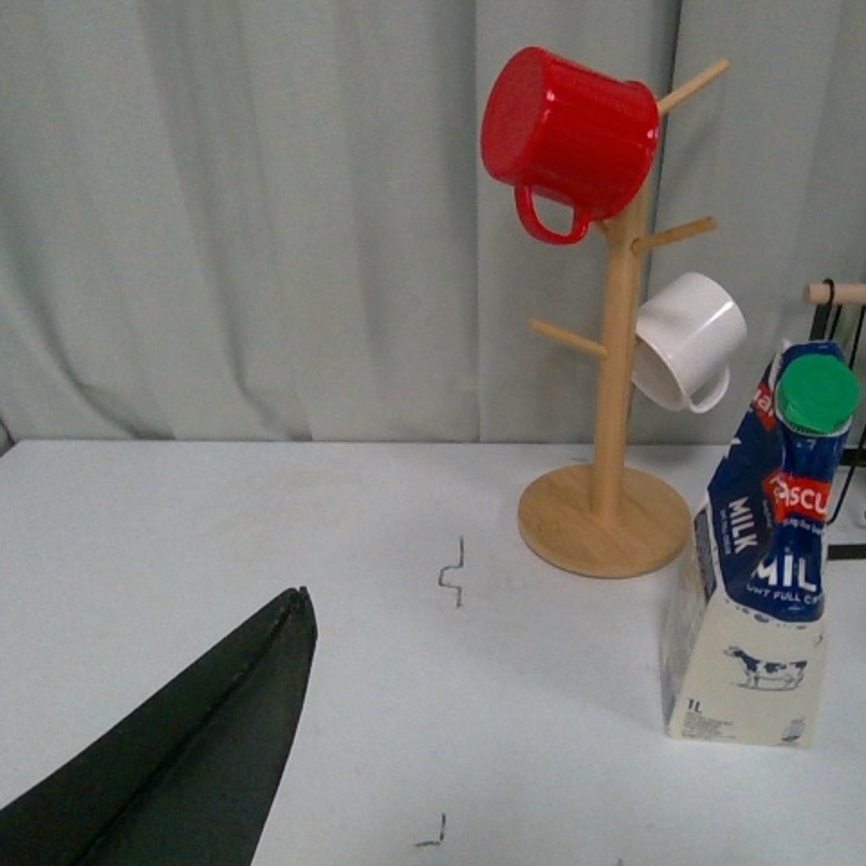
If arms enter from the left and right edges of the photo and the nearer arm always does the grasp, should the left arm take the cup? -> No
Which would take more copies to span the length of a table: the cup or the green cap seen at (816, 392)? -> The green cap
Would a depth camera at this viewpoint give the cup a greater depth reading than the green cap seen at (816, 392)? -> Yes
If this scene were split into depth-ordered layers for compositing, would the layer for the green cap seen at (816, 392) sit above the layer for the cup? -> Yes
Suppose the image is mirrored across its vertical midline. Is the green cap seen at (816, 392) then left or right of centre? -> Left
